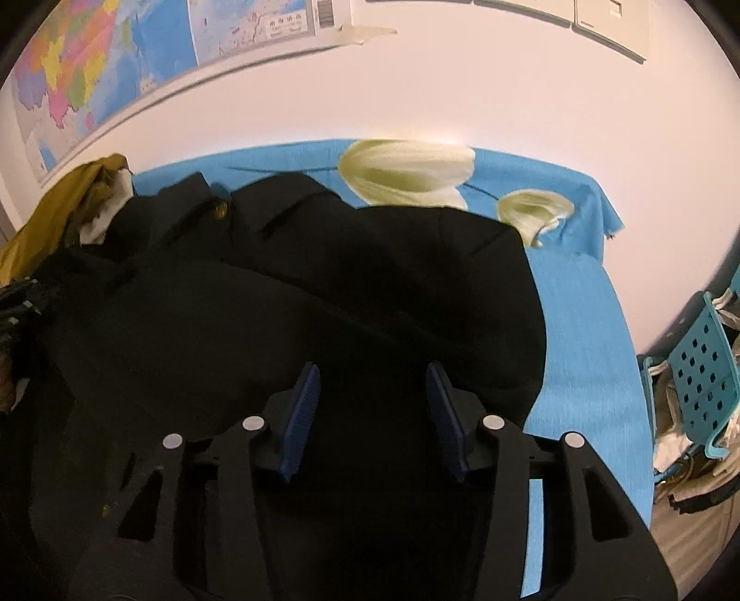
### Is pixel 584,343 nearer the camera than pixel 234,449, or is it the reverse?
pixel 234,449

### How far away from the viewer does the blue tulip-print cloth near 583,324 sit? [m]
about 0.146m

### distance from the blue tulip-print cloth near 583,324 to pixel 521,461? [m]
about 0.133m

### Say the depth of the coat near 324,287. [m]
about 0.151m

